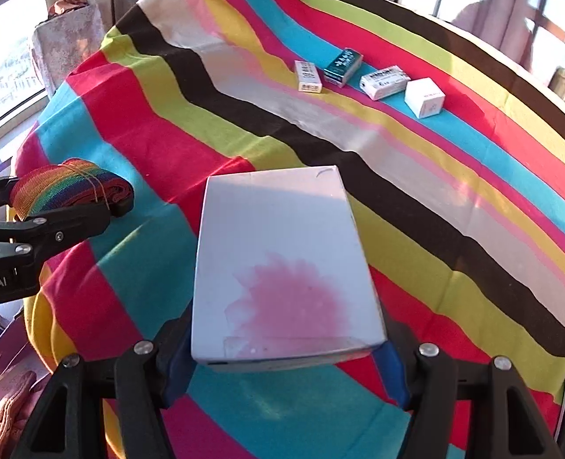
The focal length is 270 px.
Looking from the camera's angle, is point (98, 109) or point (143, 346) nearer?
point (143, 346)

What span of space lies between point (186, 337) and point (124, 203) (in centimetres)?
12.3

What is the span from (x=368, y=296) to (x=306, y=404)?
7.4cm

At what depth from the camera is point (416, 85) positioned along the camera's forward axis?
0.32m

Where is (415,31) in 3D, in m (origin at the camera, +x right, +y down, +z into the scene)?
(0.231, -0.345, 0.338)

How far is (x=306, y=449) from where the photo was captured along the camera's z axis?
10.5cm

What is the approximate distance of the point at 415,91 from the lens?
315mm

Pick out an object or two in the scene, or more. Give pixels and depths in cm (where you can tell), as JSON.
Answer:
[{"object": "roll", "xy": [68, 185]}, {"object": "white box", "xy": [284, 258], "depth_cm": 10.4}]

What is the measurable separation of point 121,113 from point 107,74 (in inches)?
2.85

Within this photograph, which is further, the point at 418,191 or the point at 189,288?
the point at 418,191

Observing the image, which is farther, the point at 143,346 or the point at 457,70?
the point at 457,70

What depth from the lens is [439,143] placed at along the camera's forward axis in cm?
30.0

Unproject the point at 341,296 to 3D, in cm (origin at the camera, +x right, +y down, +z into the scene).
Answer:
(2.1, 2.4, 9.5)

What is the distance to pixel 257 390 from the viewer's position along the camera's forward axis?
0.12m

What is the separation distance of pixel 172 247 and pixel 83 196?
68 mm

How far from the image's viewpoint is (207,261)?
0.10 metres

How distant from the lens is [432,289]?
170 mm

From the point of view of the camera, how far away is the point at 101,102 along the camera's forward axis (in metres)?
0.22
